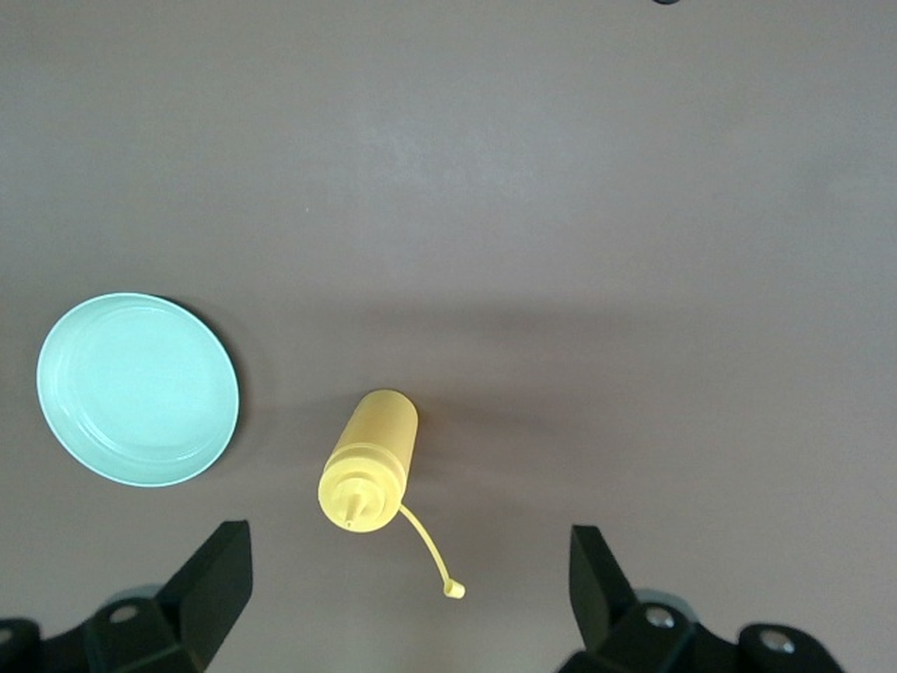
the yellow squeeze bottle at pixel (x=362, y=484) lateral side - left
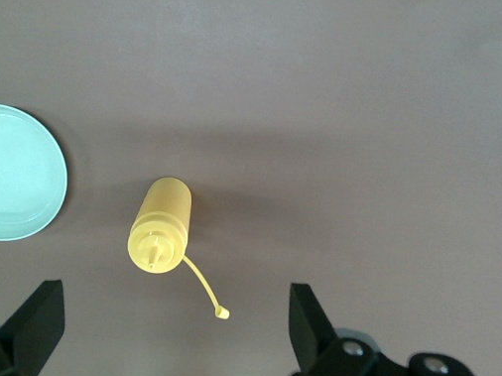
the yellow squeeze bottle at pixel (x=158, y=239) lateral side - left
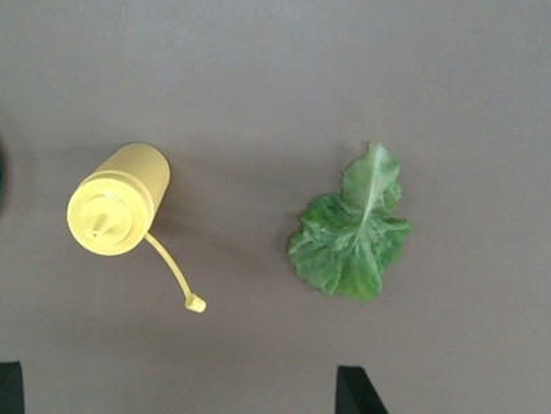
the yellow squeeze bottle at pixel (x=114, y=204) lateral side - left
